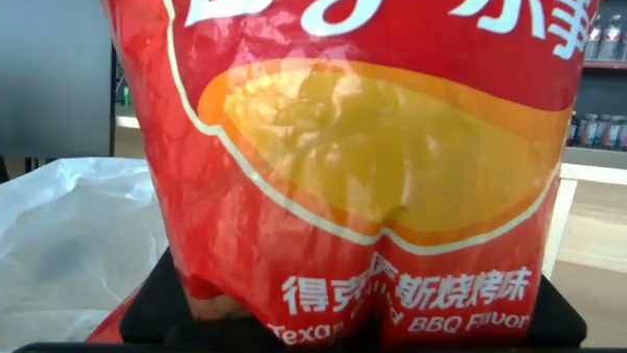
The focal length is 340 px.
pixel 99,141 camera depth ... 567 millimetres
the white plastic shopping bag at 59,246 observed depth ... 393 millimetres
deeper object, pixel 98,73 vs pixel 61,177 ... Pixel 98,73
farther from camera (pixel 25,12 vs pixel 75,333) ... Pixel 25,12
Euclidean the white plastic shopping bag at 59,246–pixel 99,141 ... 233 millimetres
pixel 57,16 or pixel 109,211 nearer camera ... Pixel 109,211
